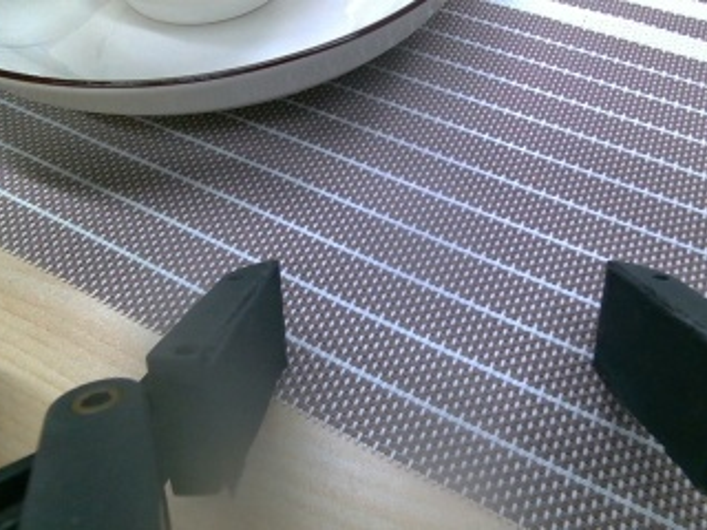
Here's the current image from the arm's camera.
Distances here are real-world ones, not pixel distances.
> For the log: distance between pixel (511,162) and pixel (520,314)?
Just about 4.6 centimeters.
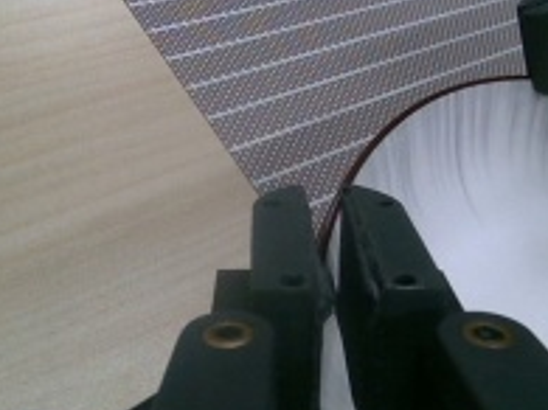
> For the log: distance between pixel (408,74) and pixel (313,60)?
Just about 3.7 centimeters.
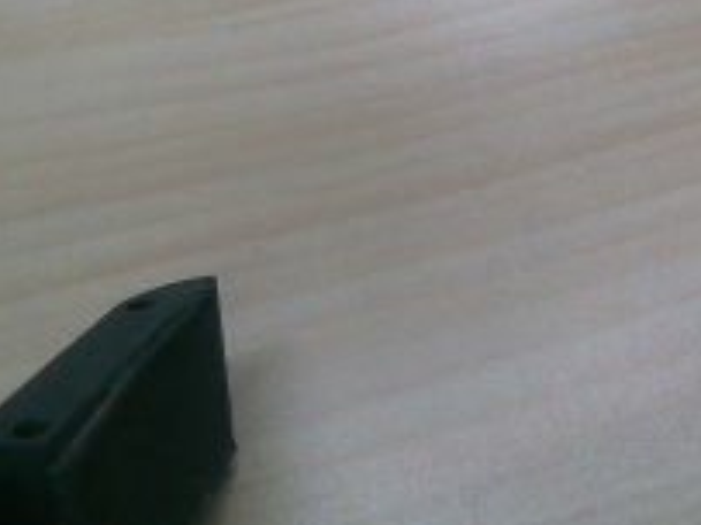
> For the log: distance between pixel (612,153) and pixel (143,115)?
Just about 8.1 centimeters.
